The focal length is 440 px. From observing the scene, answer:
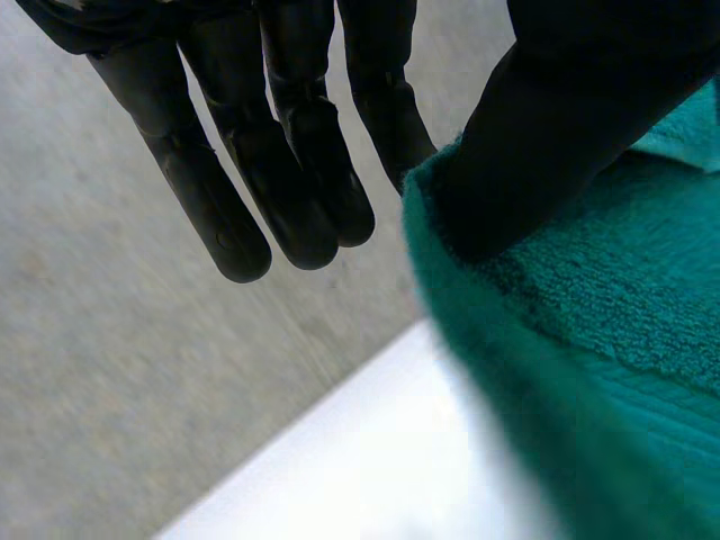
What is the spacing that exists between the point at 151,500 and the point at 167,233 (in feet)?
1.27

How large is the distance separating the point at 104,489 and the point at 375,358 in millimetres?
444

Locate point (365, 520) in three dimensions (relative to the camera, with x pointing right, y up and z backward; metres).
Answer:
(0.003, -0.217, -0.387)

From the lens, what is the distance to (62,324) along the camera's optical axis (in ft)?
1.99

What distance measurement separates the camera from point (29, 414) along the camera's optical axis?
22.87 inches

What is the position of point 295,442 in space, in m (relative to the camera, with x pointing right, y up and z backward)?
(-0.095, -0.244, -0.637)

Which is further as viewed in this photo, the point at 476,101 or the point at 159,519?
the point at 476,101

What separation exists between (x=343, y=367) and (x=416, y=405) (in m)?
0.25

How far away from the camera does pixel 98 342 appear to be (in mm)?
621

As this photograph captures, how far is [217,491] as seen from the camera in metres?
0.64

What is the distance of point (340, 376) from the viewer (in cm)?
75.6

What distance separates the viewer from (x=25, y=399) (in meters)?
0.58

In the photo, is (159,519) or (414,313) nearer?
(159,519)

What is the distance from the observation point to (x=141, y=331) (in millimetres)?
643

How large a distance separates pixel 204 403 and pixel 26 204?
1.227 ft

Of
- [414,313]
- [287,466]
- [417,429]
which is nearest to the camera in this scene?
[417,429]

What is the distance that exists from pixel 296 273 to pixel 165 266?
7.99 inches

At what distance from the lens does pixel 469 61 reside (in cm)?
94.2

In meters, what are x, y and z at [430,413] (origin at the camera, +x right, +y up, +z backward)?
(0.077, -0.155, -0.491)

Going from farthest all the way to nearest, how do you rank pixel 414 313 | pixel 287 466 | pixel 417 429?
pixel 414 313
pixel 287 466
pixel 417 429

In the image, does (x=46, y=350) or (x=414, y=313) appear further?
(x=414, y=313)

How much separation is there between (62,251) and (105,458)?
29.6 centimetres

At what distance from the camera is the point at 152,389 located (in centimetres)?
64.1
